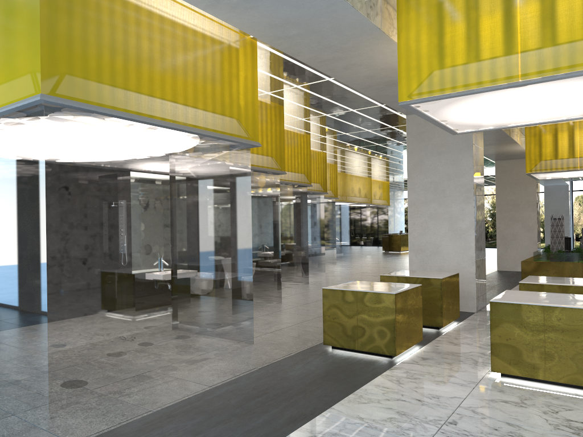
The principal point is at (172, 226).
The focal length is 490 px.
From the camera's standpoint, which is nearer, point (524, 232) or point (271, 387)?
point (271, 387)

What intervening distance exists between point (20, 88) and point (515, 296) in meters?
7.93

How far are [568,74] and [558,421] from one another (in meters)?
4.22

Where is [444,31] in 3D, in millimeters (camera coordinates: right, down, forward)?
(3933, -2823, 7034)

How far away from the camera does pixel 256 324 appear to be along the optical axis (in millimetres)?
11365

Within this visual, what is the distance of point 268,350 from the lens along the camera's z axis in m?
8.98

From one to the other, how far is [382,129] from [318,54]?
11.0 m

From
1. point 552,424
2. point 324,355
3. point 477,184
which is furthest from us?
point 477,184

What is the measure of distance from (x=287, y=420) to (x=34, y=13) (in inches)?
227

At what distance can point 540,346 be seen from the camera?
6793 millimetres

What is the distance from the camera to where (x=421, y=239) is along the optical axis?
13404 millimetres

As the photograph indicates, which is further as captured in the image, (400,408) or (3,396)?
(3,396)

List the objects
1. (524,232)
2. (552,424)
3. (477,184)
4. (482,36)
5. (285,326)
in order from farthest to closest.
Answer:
(524,232), (477,184), (285,326), (482,36), (552,424)

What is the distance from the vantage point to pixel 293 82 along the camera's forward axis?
39.9 feet

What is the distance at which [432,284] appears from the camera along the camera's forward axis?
10.4 m

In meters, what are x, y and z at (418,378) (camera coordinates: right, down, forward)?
(3.63, 2.27, 7.22)

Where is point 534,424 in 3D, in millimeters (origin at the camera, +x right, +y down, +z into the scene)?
(4095, 2256, 5525)

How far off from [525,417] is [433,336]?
14.4ft

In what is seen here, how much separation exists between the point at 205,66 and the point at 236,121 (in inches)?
47.0

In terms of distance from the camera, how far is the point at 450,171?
42.4 ft

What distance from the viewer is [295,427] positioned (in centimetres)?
554

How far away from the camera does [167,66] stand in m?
7.58
